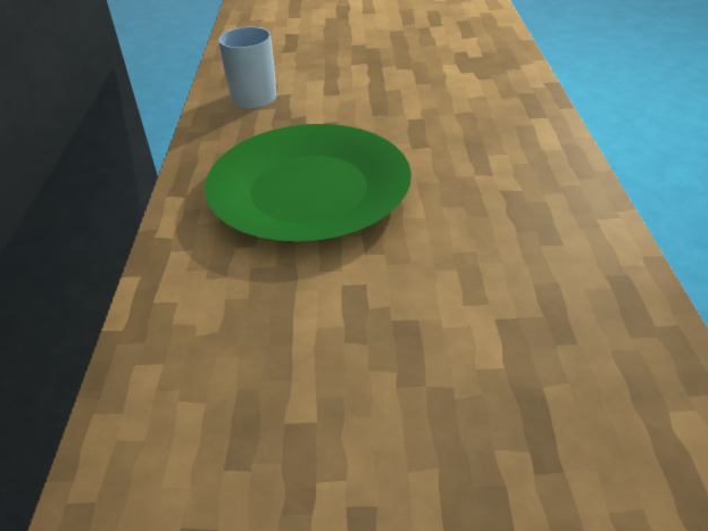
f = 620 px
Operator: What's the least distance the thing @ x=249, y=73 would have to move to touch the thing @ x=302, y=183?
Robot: about 10.1 cm
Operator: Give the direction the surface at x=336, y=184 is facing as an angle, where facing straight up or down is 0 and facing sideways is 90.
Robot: about 0°
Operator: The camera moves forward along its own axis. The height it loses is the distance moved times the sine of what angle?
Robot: about 42°
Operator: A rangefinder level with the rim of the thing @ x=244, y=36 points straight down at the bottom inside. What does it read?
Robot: about 8.1 cm
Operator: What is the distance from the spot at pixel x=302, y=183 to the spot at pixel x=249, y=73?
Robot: about 21.2 cm
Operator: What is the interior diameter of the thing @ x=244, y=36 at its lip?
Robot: about 6.5 cm
